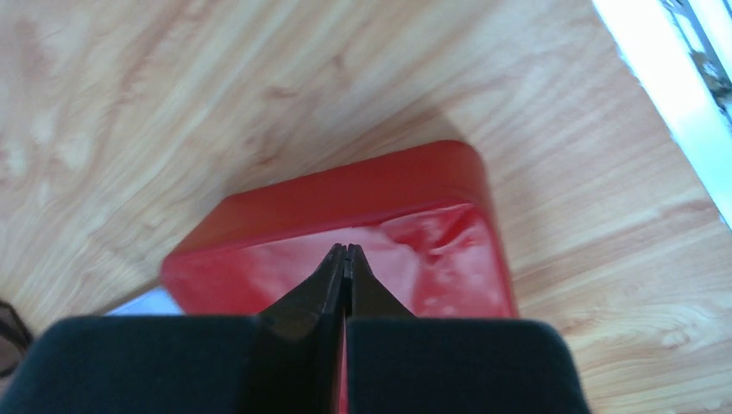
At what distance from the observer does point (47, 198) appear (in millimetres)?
290

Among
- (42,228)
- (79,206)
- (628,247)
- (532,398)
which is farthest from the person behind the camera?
(42,228)

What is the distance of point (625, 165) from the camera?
0.609ft

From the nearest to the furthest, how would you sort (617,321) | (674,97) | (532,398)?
(532,398)
(674,97)
(617,321)

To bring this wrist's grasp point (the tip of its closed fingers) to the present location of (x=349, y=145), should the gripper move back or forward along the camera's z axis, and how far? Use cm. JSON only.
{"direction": "forward", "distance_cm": 6.3}

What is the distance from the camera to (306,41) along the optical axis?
18.7 cm

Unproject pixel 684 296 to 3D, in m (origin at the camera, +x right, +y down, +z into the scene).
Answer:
(0.191, 0.054, 0.218)

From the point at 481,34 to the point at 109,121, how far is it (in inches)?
9.06

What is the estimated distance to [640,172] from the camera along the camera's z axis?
186 millimetres

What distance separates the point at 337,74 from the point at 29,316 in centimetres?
44.2

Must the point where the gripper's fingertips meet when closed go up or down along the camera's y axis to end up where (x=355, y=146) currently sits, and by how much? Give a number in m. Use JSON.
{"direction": "up", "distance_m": 0.053}

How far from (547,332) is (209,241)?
187mm

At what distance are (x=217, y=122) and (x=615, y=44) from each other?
20.8 centimetres

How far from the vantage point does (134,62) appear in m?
0.21

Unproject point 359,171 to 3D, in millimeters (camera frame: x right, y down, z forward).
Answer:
(-2, -18, 203)

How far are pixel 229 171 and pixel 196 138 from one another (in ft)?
0.09

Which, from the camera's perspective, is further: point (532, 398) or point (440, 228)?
point (440, 228)

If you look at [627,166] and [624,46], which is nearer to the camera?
[624,46]

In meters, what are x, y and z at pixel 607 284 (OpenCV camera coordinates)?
(0.150, 0.048, 0.225)

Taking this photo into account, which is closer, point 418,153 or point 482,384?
point 482,384

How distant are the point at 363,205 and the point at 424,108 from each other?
0.07 m

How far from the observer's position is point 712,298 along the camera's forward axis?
0.21 meters

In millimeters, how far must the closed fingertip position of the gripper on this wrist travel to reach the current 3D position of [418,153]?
75

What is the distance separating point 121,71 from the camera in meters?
0.22

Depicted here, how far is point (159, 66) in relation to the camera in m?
0.21

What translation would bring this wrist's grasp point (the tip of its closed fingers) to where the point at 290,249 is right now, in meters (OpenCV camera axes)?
(-0.027, 0.001, 0.023)

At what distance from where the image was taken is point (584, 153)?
0.19 metres
